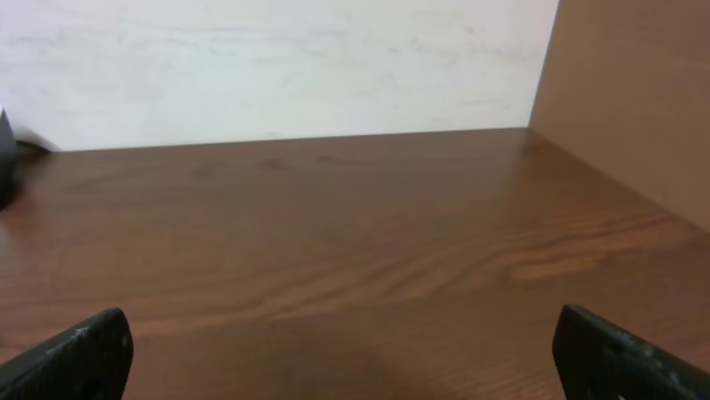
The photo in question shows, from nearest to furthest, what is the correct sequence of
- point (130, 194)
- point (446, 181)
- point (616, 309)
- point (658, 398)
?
point (658, 398), point (616, 309), point (130, 194), point (446, 181)

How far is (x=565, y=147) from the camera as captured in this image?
24.11 inches

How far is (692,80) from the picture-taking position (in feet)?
1.469

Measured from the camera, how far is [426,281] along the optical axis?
352mm

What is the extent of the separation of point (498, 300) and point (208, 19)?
17.18 inches

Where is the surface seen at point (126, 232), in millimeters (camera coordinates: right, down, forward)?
(-216, 30, 383)

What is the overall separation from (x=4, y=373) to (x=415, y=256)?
333mm

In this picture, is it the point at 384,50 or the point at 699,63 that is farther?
the point at 384,50

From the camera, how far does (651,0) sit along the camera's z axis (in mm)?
480

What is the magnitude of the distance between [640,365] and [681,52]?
0.521 metres

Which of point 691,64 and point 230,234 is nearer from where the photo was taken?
point 230,234

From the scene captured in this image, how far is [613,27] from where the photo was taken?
0.526m

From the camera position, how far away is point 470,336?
304 mm

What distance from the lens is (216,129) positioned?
54.9cm

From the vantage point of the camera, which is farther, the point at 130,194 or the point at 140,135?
the point at 140,135

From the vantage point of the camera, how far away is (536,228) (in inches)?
16.93

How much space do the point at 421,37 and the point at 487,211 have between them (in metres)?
0.262

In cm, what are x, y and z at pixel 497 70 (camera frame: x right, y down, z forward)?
(20.9, -19.1, 62.0)

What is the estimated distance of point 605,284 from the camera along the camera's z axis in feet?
1.184

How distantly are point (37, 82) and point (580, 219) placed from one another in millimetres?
633

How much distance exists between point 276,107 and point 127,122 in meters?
0.191

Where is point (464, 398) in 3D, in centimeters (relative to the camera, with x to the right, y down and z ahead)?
(6.7, 12.2, 26.0)

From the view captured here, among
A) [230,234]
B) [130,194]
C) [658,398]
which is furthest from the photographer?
[130,194]
